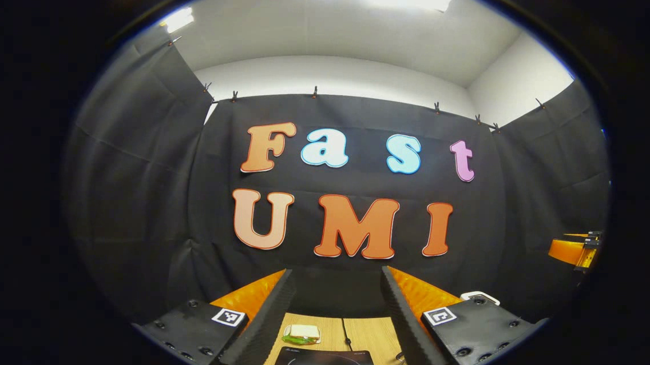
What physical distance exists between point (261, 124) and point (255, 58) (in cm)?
157.0

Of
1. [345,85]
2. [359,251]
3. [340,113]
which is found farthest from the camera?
[345,85]

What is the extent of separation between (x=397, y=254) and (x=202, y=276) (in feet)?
3.29

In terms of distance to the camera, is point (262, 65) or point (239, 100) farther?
point (262, 65)

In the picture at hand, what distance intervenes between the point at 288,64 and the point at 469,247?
7.588ft

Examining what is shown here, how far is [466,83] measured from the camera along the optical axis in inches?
58.00

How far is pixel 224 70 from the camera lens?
62.58 inches

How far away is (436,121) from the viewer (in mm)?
906

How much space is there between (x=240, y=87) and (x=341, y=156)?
143.7 centimetres

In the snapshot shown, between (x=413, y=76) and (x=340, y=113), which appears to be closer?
(x=340, y=113)

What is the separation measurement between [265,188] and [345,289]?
0.67 metres

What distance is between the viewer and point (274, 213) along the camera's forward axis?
0.80 meters

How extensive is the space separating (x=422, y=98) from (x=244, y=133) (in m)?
1.59

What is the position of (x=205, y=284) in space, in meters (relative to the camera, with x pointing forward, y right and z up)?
(0.669, -0.646, -0.608)

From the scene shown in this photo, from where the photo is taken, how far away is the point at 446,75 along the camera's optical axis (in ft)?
4.95

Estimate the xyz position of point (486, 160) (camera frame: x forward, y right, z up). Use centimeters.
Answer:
(79.0, 99.0, 16.5)

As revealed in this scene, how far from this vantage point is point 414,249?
2.358ft

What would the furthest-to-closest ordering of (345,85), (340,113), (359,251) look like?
(345,85) > (340,113) > (359,251)

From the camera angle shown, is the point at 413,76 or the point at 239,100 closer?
the point at 239,100

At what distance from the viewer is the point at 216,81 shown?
1.51 metres

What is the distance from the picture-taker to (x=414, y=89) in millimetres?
1442

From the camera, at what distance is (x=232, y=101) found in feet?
3.36

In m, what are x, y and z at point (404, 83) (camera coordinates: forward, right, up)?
(1.462, 0.787, 1.143)
